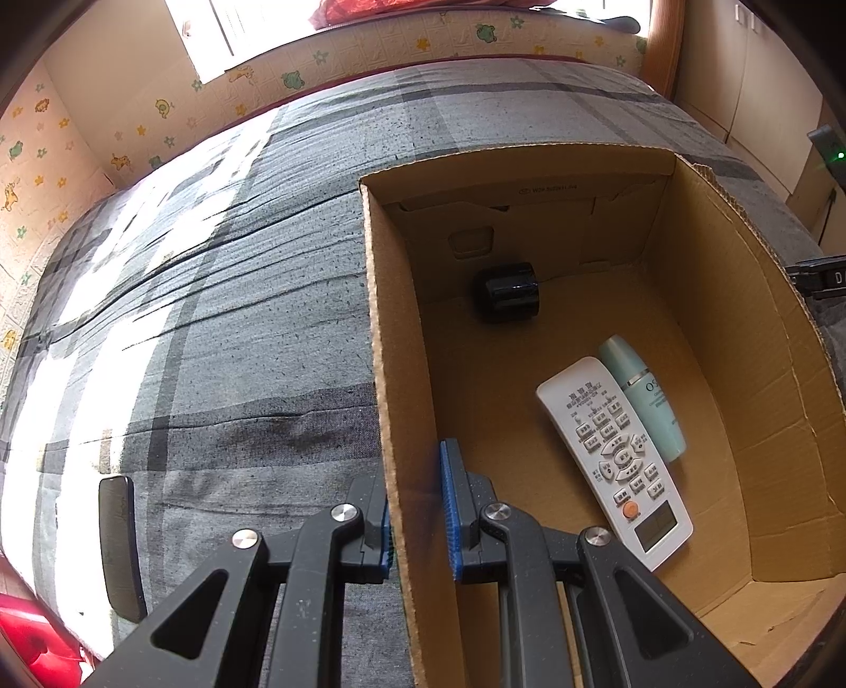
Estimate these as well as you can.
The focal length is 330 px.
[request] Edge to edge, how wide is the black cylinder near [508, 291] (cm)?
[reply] Approx. 4.4 cm.
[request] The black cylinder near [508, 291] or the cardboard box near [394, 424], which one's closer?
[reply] The cardboard box.
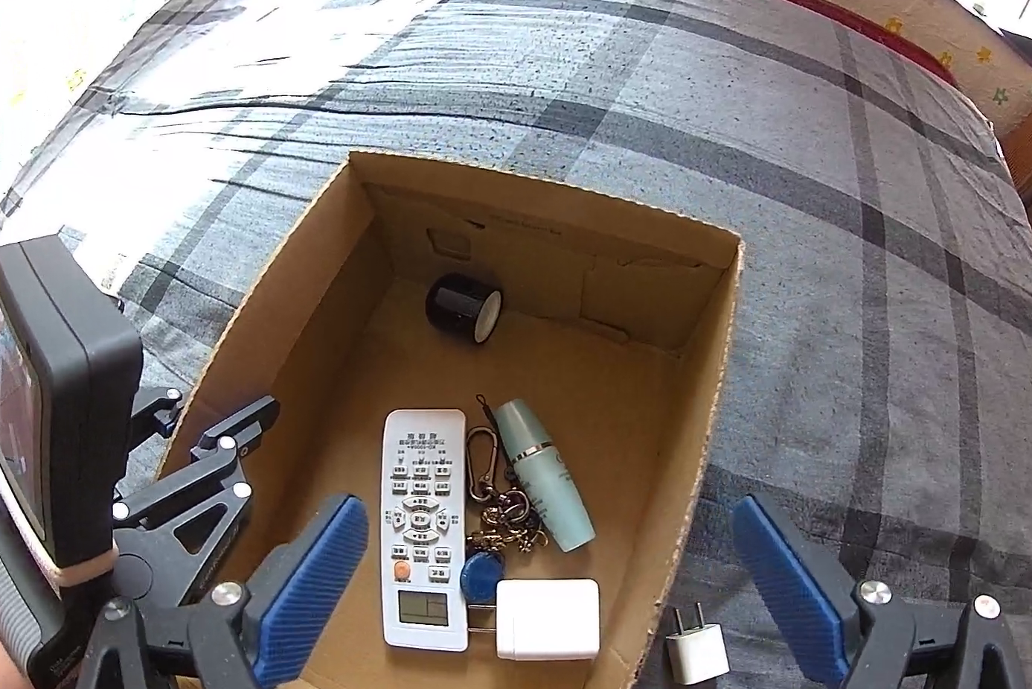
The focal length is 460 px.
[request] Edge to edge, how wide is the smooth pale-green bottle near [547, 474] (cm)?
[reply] Approx. 2.7 cm.
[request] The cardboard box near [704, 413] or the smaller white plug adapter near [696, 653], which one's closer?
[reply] The cardboard box.
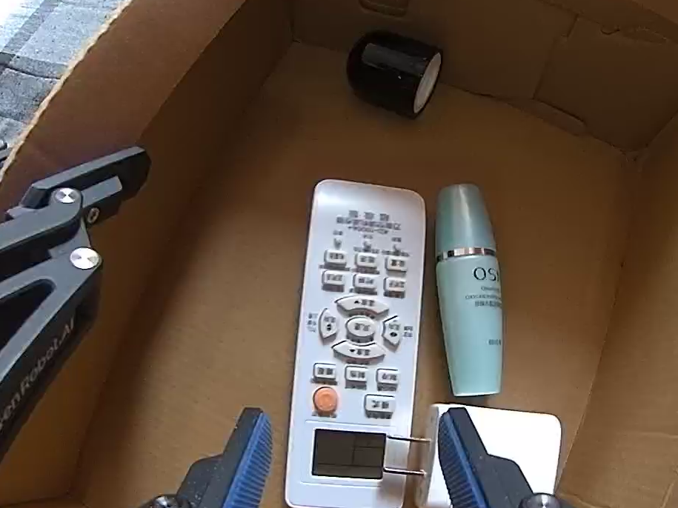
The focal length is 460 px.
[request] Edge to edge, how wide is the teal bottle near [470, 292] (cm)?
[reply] Approx. 2.5 cm.
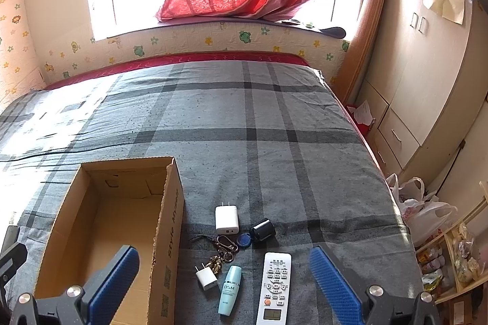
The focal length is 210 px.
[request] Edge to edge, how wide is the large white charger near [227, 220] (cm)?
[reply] Approx. 4.4 cm.
